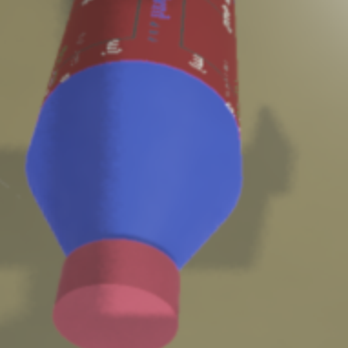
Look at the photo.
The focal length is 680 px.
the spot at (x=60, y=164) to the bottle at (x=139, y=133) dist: 1in
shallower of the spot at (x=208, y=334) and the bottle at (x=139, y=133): the bottle at (x=139, y=133)
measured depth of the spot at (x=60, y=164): 7in
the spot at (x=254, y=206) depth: 14in
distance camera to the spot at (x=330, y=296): 16in
